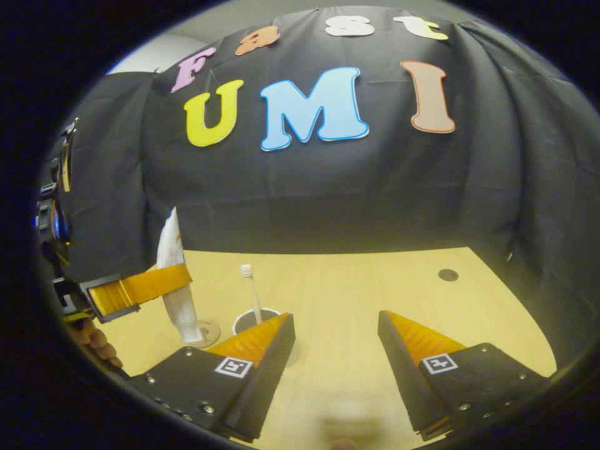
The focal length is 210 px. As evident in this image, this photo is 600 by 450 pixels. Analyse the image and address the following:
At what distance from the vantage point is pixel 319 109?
0.51 m

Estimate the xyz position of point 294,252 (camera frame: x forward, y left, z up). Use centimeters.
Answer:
(67.9, 2.0, -10.7)

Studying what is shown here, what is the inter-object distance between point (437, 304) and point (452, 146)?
19.50 inches

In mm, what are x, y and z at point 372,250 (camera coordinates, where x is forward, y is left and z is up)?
(602, -227, -94)

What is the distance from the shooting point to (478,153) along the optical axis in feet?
1.27

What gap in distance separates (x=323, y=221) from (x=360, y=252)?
164 millimetres

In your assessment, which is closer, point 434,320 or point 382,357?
point 382,357

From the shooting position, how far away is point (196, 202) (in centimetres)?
77.4

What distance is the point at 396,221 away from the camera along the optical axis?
55.0 centimetres

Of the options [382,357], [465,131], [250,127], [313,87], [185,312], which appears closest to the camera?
[185,312]

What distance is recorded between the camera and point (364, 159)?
51.8 cm

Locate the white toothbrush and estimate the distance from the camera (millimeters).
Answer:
(257, 309), 253 millimeters

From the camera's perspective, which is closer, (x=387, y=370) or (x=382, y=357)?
(x=387, y=370)

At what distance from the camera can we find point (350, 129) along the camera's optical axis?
50.2 centimetres

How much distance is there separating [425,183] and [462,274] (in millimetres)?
311

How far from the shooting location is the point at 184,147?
0.72 metres

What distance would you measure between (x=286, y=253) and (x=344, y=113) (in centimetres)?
54.5

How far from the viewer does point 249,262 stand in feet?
1.94
